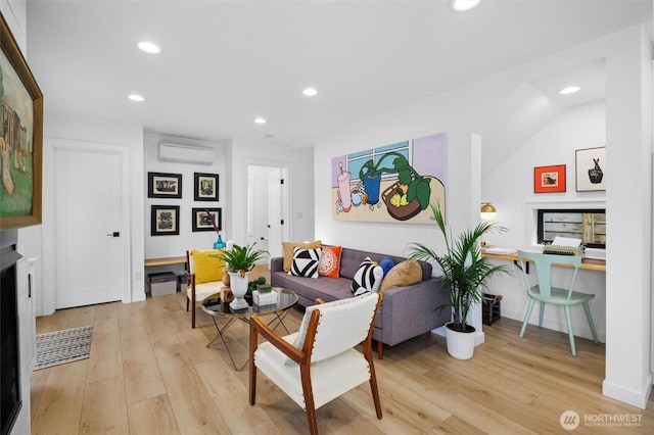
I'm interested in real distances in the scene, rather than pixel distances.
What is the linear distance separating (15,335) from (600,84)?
429 cm

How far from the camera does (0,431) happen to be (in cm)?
105

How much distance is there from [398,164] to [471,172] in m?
0.86

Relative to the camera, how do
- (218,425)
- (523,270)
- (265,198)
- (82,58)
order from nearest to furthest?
1. (218,425)
2. (82,58)
3. (523,270)
4. (265,198)

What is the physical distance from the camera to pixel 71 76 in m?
2.83

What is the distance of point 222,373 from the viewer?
96.7 inches

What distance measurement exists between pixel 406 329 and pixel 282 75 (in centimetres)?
249

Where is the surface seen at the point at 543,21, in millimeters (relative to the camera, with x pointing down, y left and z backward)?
(-1266, -1398, -2037)

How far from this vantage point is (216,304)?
2822mm

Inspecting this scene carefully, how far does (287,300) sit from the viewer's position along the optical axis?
2.84m

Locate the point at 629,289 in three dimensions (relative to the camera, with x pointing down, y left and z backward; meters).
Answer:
(0.47, -1.99, -2.07)

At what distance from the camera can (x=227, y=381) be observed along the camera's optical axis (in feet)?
7.69

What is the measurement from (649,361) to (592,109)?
7.66ft

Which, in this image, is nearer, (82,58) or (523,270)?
(82,58)

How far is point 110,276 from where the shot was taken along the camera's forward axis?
4.30 m

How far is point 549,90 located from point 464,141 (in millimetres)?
854

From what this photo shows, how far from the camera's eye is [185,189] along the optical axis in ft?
17.3

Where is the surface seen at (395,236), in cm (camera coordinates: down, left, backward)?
(22, -80, -366)

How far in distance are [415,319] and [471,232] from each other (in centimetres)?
96

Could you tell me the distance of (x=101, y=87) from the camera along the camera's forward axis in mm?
3078

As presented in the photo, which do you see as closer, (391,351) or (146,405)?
(146,405)

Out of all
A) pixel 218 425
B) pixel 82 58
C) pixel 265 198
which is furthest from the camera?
pixel 265 198

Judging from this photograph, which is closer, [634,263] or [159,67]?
[634,263]
